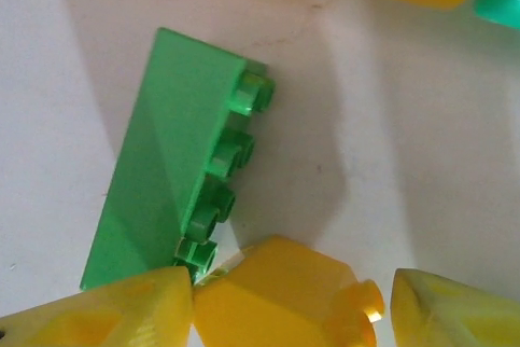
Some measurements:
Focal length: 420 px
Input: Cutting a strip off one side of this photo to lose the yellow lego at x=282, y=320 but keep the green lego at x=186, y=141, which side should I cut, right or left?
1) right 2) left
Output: 1) right
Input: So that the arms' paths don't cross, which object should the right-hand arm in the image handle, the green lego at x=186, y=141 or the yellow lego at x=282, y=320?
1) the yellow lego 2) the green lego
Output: 1) the yellow lego
